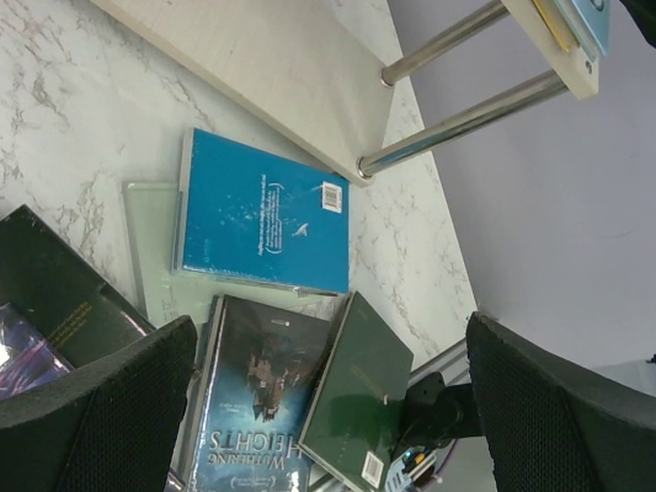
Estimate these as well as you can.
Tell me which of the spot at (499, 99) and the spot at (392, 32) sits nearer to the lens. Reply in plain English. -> When the spot at (499, 99) and the spot at (392, 32) are compared by distance to the camera, the closer is the spot at (499, 99).
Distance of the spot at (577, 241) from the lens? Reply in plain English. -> Looking through the camera, the spot at (577, 241) is about 74.1 cm away.
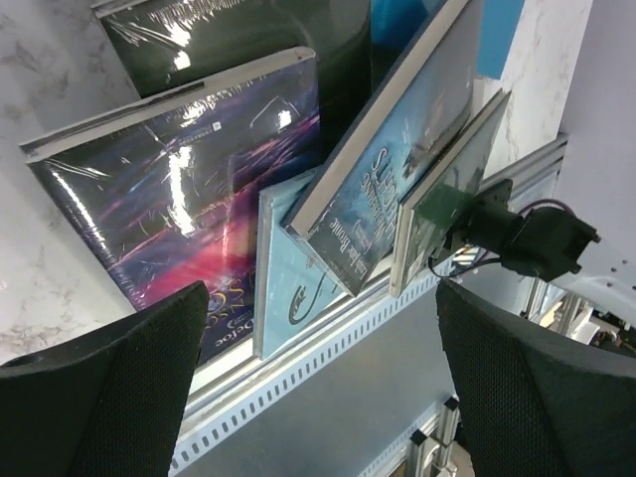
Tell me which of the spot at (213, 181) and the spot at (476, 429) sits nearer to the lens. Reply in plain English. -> When the spot at (213, 181) and the spot at (476, 429) are compared by distance to the camera, the closer is the spot at (476, 429).
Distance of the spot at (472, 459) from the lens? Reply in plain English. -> Looking through the camera, the spot at (472, 459) is about 11.3 cm away.
